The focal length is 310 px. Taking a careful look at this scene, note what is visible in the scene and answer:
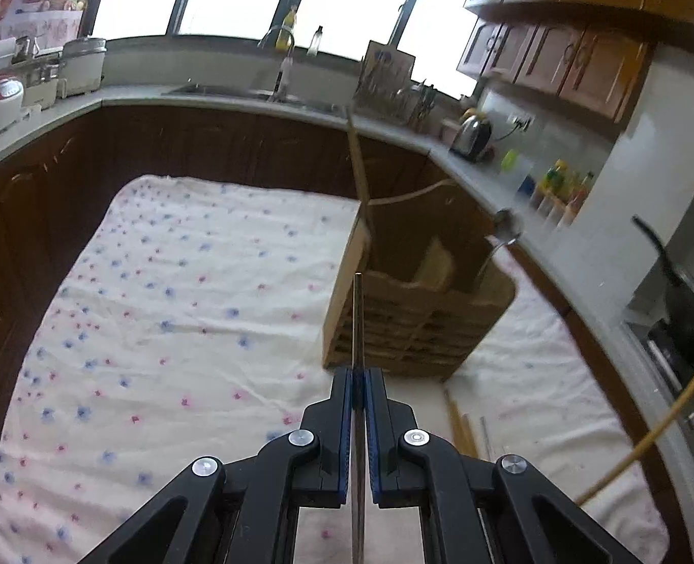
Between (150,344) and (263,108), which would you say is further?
(263,108)

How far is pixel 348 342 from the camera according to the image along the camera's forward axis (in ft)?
0.808

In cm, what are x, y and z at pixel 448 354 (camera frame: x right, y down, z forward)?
(9.2, 6.6, 27.4)

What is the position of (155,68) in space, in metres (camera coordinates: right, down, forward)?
(-1.036, -1.166, 1.186)

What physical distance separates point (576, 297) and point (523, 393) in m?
0.322

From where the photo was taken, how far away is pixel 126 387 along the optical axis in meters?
0.207

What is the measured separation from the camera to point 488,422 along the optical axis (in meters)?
0.294

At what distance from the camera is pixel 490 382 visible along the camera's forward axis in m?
0.341

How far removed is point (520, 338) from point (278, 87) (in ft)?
4.822

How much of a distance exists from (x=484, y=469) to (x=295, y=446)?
0.164 ft

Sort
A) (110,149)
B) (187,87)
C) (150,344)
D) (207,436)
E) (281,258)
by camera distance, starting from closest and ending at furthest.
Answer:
1. (207,436)
2. (150,344)
3. (281,258)
4. (110,149)
5. (187,87)

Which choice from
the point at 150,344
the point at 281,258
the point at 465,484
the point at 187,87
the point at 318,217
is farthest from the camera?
the point at 187,87

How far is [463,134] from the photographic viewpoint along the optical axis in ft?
4.391

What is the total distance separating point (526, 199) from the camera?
3.714 feet

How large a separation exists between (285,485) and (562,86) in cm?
139.6

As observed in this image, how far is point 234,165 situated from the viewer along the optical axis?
1.092 meters

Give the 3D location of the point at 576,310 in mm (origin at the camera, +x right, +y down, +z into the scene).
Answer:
(443, 51, 496)

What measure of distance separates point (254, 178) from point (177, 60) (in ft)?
3.160

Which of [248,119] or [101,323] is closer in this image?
[101,323]

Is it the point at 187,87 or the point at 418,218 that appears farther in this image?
the point at 187,87

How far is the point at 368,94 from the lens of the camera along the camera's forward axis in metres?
1.380

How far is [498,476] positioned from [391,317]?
0.178 m

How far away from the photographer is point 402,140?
1191 millimetres
